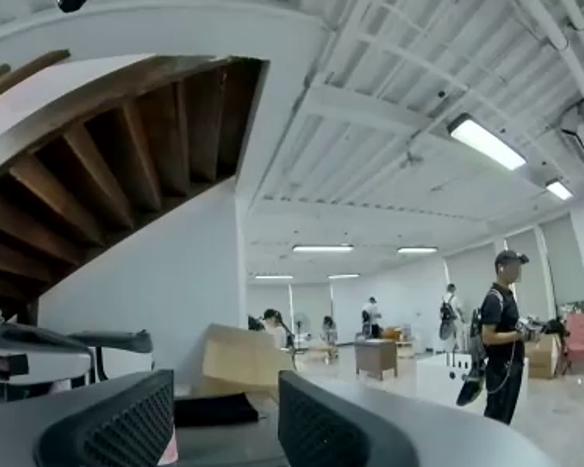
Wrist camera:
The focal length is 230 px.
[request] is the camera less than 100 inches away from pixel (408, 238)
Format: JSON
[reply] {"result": false}
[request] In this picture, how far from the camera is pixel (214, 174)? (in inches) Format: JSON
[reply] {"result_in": 74.3}
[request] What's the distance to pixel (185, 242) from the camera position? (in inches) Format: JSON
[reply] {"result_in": 72.5}
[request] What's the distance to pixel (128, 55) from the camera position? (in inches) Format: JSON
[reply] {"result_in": 30.1}
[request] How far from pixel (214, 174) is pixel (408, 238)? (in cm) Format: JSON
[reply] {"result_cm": 426.8}
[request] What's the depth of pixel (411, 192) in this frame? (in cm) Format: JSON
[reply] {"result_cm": 315.5}
